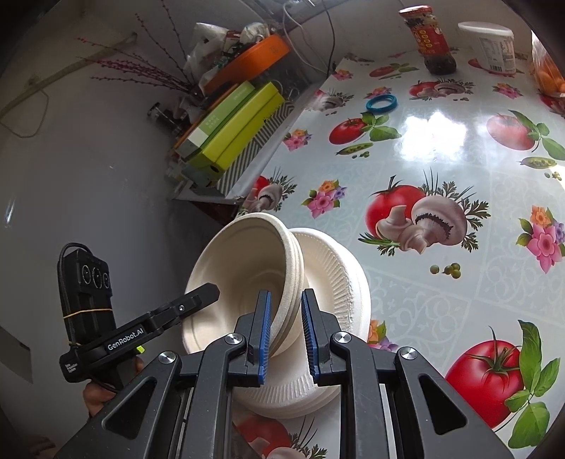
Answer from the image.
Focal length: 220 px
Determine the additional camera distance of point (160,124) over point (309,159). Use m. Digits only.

0.518

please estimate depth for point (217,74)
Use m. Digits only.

0.482

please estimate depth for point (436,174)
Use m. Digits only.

0.168

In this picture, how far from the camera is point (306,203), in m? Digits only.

0.273

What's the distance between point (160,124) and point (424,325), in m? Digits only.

1.188

